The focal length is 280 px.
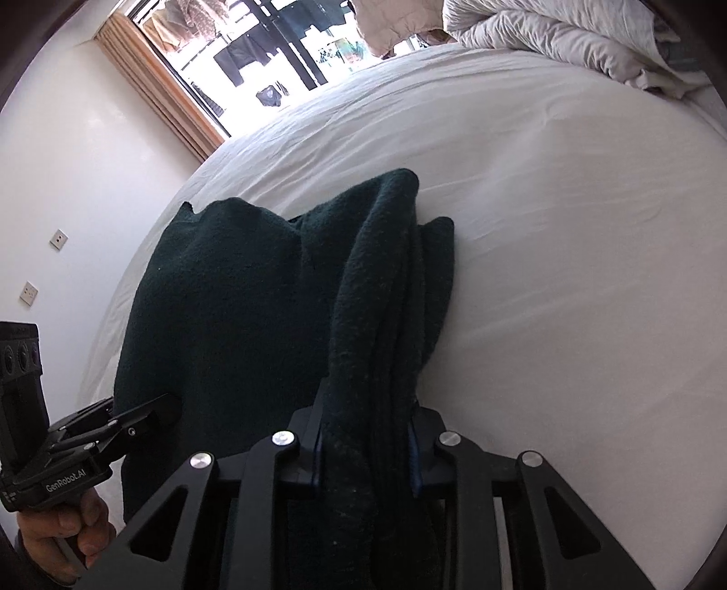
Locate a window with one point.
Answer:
[255, 59]

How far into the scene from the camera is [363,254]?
11.9cm

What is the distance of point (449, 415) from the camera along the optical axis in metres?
0.118

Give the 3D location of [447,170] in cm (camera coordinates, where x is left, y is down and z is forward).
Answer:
(-7.3, -12.7, 21.6)

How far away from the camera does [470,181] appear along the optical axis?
197 millimetres

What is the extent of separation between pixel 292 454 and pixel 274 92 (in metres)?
3.916

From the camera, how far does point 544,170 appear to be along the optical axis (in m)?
0.174

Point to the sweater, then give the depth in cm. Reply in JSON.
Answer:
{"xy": [255, 295], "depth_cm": 16.8}

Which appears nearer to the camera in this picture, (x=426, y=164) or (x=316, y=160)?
(x=426, y=164)

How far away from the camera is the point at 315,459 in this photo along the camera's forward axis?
0.075 metres

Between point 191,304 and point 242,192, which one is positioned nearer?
point 191,304

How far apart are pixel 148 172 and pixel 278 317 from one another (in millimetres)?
2169

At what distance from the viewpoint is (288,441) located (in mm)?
76

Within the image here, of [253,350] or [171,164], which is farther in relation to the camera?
[171,164]

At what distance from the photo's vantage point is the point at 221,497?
6.1 cm

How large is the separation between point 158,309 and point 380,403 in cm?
18.9

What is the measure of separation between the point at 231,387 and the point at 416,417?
0.114 meters

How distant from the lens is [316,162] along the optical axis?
0.345 metres

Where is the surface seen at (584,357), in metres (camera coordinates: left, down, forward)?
(-0.105, 0.020, 0.103)
